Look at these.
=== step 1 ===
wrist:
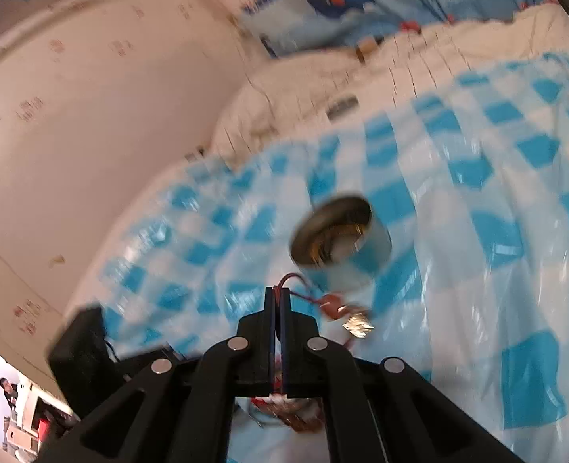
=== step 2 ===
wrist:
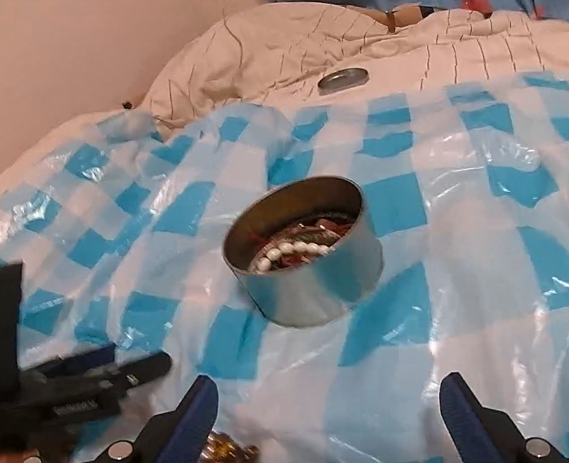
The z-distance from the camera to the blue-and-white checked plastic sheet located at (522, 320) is 5 inches.
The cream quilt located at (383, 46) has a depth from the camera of 27 inches.
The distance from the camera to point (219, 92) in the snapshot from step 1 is 41 inches.
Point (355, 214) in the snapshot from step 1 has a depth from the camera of 11 inches.
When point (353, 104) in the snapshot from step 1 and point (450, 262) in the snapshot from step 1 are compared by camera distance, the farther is point (353, 104) in the snapshot from step 1.
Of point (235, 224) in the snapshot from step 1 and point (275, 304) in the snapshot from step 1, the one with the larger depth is point (235, 224) in the snapshot from step 1.
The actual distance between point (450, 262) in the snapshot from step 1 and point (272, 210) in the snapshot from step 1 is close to 10 inches.
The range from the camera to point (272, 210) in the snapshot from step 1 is 14 inches.
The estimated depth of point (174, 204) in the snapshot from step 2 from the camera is 13 inches.
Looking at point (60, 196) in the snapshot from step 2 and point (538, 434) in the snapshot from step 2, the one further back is point (60, 196) in the snapshot from step 2.
